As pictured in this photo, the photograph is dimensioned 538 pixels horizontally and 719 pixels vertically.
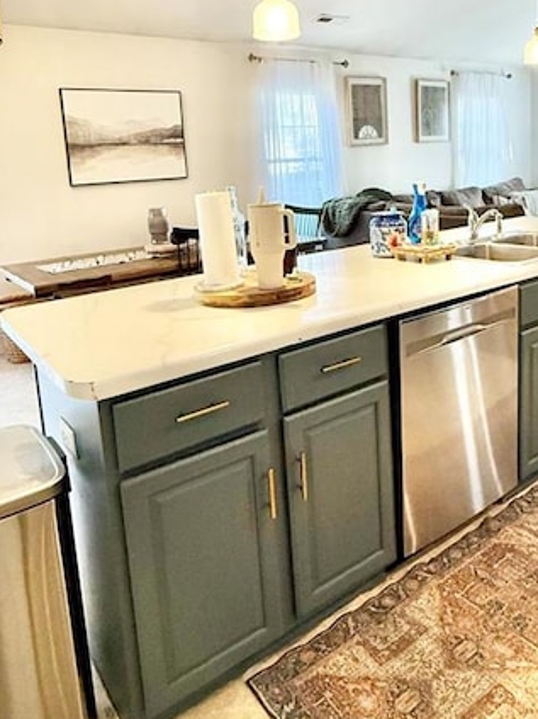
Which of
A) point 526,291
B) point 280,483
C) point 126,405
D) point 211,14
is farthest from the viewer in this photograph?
point 211,14

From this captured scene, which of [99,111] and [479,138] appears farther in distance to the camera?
[479,138]

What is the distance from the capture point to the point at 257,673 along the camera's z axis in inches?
68.2

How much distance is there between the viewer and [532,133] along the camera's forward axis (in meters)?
7.78

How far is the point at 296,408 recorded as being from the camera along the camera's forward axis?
1540 mm

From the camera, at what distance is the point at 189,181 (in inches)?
201

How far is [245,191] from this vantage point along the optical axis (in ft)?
17.8

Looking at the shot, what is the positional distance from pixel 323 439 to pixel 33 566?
73cm

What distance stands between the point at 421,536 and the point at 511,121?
731 centimetres

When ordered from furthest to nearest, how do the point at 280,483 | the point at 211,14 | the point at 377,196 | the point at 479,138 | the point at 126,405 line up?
the point at 479,138 → the point at 377,196 → the point at 211,14 → the point at 280,483 → the point at 126,405

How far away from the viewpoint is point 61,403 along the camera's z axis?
154 centimetres

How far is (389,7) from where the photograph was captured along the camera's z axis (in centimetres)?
473

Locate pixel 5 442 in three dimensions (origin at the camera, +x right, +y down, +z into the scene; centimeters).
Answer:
(-64, 18, 155)

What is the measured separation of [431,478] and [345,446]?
1.45 feet

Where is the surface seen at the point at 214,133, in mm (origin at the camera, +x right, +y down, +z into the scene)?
(-498, -2115, 5116)

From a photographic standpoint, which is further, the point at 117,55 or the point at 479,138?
the point at 479,138

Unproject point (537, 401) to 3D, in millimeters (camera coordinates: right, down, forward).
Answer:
(1022, 144, 2193)

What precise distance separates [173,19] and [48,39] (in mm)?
974

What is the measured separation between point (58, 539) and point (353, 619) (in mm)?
899

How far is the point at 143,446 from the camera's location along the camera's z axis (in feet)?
4.37

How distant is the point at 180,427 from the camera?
1372mm

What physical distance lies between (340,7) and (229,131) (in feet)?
4.89

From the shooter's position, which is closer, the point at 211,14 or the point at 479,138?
the point at 211,14
